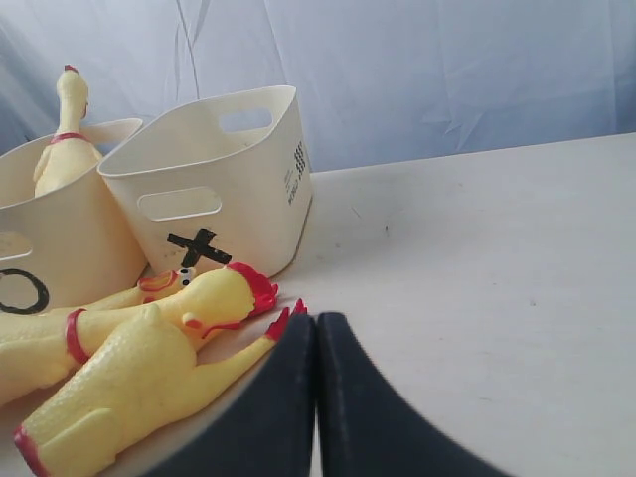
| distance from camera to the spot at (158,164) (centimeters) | 57 |
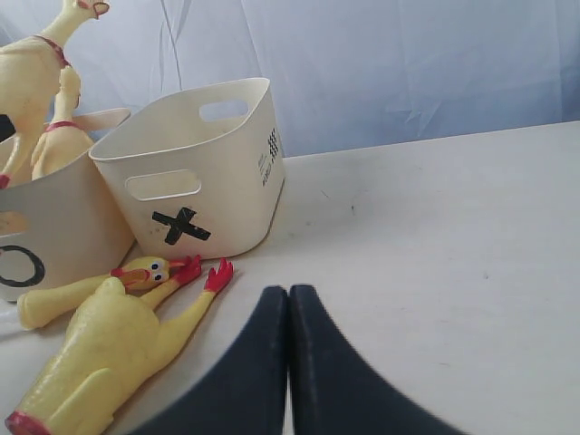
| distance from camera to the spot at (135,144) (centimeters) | 55 |
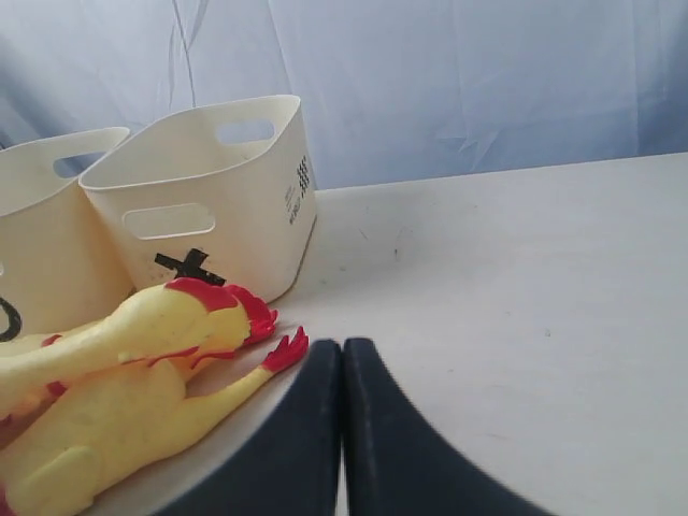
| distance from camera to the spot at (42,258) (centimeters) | 44 |
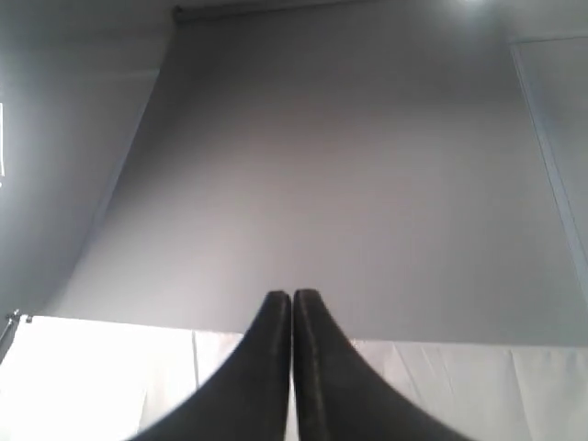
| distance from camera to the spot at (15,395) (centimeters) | 118 |
